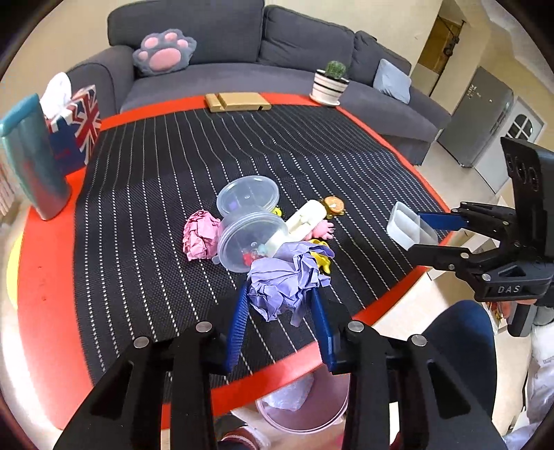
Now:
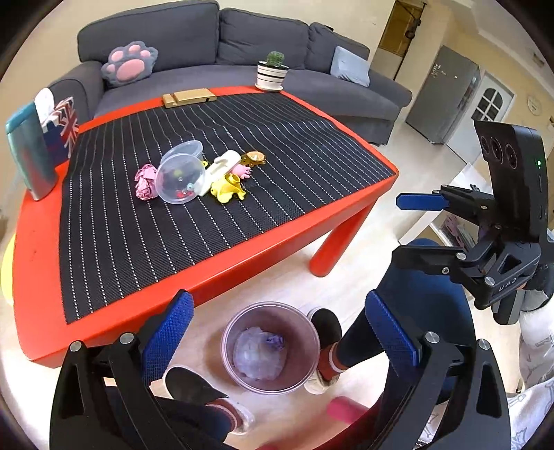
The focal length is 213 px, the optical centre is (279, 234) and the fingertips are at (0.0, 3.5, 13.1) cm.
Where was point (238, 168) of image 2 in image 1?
[321, 227]
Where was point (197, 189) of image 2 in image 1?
[270, 251]
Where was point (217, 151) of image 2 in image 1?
[288, 192]
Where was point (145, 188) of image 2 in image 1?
[201, 252]
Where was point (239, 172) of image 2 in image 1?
[322, 232]
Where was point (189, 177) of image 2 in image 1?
[259, 236]
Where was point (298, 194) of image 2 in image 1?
[380, 260]
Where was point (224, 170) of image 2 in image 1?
[306, 230]
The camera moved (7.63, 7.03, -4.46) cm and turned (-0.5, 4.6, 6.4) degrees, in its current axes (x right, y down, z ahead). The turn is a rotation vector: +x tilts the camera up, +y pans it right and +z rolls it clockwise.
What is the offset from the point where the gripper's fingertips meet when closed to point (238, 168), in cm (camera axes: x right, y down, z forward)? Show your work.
Same point in image 1: (321, 227)
Lens distortion: small
Corrected for the turn = (321, 227) rotated by (0.5, -4.6, -6.4) degrees = (302, 222)
Disparity in x = 302 - 238 = 64 px
Pixels from centre = 302 - 279 = 23 px
Depth = (focal length * move right - pixels from centre * move ahead) / disparity = (213 * 7.63 - 23 * (-4.46)) / 64 = (1625.19 - (-102.58)) / 64 = 1727.77 / 64 = 27.0 cm
Right of the camera: about -5.4 cm
Down from the camera: about -8.7 cm
From the fingertips = (right, down, depth) - fingertips = (-5.4, -8.7, 27.0) - (0.0, 3.5, 13.1) = (-5.4, -12.2, 13.9) cm
Would the fingertips close on that exact spot? no
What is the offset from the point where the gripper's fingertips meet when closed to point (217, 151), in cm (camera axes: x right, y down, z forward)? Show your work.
Same point in image 1: (288, 192)
Lens distortion: too large to triangulate
Estimated depth: about 30.2 cm
Right of the camera: about -9.5 cm
Down from the camera: about -12.8 cm
From the fingertips = (right, down, depth) - fingertips = (-9.5, -12.8, 30.2) - (0.0, 3.5, 13.1) = (-9.5, -16.3, 17.1) cm
Would the fingertips close on that exact spot? no
